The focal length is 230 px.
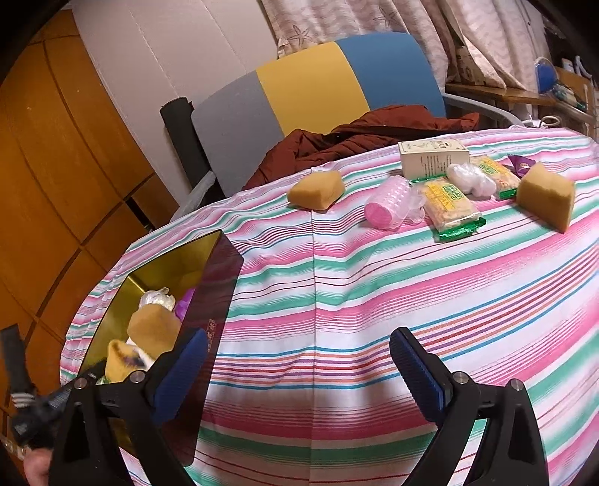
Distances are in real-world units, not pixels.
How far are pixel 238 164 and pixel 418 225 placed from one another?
914 millimetres

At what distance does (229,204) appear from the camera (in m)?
0.480

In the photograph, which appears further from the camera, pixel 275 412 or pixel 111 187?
pixel 111 187

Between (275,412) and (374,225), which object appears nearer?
(275,412)

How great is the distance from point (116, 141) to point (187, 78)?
0.537 metres

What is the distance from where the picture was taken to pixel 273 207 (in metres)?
0.375

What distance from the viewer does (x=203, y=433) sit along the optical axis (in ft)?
0.479

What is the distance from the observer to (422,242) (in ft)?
0.659

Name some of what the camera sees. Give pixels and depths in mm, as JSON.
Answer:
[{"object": "small carton", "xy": [432, 156], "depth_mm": 231}, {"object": "chair", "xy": [310, 86], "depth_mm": 731}, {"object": "pink cup", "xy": [388, 202], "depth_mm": 213}, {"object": "dark red jacket", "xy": [359, 138], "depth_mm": 490}, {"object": "sponge", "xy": [316, 188], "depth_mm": 293}, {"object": "tin box", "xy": [221, 284], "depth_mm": 247}]

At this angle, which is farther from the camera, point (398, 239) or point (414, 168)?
point (414, 168)

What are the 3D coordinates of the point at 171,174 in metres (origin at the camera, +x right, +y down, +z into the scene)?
(-0.811, -0.561, 1.248)

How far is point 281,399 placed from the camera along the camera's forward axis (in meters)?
0.150

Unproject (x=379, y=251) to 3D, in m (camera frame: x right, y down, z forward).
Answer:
(0.079, -0.010, 0.215)

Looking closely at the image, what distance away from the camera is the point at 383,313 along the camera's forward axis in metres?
0.169

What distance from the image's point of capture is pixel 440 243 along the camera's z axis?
0.625ft

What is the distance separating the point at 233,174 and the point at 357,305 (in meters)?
0.958

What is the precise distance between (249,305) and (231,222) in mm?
203

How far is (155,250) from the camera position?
52.3cm
